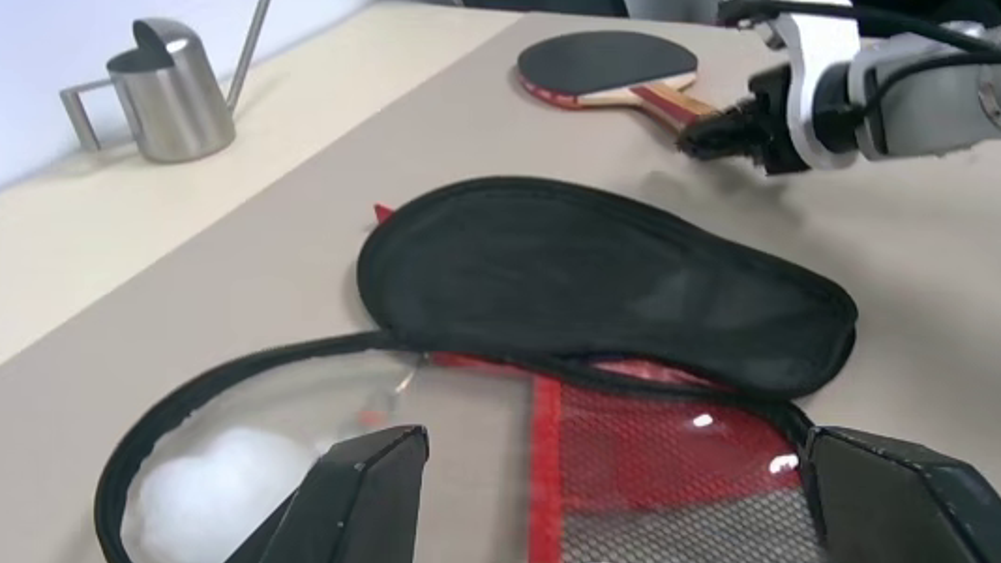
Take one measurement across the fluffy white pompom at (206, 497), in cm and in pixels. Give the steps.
Physical size ≈ 5.5 cm
Edge pixels: (151, 554), (267, 434)
Size in pixels = √((267 - 151)² + (554 - 434)²) = 167 px
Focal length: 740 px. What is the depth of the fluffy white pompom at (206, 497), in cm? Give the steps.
Depth = focal length · physical size / size in pixels = 740 · 5.5 / 167 = 24.4 cm
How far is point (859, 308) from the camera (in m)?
0.367
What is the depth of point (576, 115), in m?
0.563
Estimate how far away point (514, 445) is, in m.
0.307
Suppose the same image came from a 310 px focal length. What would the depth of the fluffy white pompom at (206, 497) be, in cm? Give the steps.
Depth = focal length · physical size / size in pixels = 310 · 5.5 / 167 = 10.2 cm
